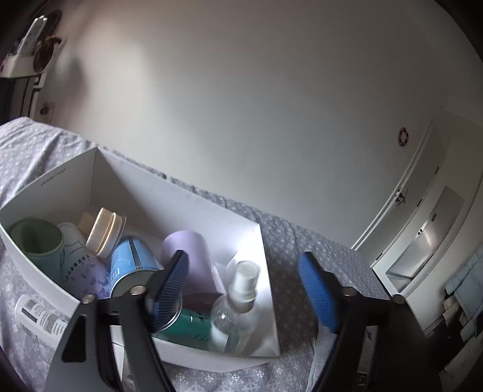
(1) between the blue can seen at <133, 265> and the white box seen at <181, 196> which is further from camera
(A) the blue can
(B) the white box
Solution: B
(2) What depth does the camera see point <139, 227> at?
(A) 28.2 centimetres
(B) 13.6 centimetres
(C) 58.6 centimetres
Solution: A
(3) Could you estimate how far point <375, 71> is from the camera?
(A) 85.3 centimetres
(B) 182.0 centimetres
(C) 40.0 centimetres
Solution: A
